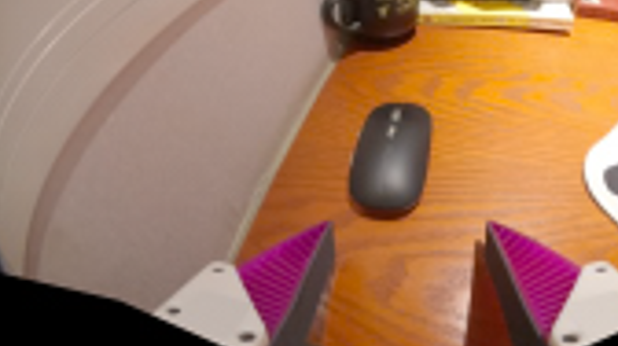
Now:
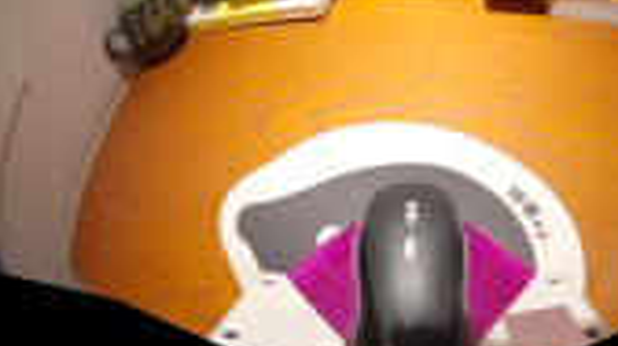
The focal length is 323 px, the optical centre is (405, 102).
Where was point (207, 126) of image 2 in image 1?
[516, 108]
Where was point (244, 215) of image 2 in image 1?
[609, 175]
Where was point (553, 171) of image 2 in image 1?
out of view
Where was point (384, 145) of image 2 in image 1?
out of view
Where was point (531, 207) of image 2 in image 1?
out of view
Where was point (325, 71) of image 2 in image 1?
[601, 73]
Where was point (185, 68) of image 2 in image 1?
[437, 55]
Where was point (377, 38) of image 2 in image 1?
out of view
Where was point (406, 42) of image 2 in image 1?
out of view
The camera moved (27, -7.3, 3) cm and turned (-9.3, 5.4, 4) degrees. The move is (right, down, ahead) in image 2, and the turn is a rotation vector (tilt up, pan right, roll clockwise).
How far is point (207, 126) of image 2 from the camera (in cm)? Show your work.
Same point in image 1: (516, 108)
Lens distortion: too large to triangulate
Depth ≈ 27.2 cm
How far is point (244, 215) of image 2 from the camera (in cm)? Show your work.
Same point in image 1: (609, 175)
Lens distortion: too large to triangulate
Depth ≈ 21.2 cm
